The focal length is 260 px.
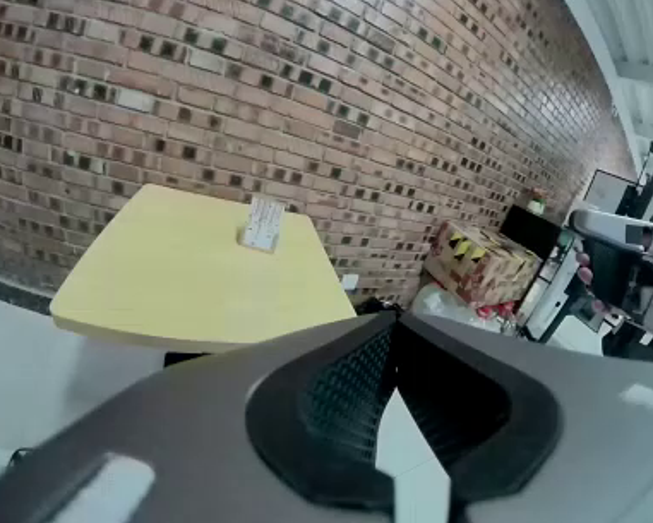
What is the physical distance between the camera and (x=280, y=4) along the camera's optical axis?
1.888ft

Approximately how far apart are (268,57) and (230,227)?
0.556m

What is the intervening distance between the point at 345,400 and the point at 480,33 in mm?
1407

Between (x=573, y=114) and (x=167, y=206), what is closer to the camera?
(x=167, y=206)

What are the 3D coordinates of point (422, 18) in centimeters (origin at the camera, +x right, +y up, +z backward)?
(32.8, 93.3, -66.2)

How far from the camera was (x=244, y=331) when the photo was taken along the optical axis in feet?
1.653

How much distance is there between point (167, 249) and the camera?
610 millimetres

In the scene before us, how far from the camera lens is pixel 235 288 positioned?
591 mm

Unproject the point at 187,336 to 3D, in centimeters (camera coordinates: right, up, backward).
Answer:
(-23.8, -13.4, -44.8)

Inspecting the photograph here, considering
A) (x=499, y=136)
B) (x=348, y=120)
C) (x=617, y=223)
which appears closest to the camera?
(x=617, y=223)

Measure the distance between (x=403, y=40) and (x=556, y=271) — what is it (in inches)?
72.80

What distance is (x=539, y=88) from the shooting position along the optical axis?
0.966 m

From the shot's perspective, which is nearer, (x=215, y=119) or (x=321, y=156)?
(x=215, y=119)

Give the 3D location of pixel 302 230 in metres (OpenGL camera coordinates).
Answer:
(-0.087, 0.108, -0.933)

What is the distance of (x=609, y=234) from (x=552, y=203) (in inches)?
92.11

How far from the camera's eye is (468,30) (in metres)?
0.710

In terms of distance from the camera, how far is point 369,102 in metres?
0.846

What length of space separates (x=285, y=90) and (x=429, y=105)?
0.618 meters

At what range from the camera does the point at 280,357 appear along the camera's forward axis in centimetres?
8.5

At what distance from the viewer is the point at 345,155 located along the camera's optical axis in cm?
95.8

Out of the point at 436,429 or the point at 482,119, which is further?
the point at 482,119

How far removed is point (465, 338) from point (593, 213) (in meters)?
0.243

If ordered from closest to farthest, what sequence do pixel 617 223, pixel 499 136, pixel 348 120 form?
1. pixel 617 223
2. pixel 348 120
3. pixel 499 136
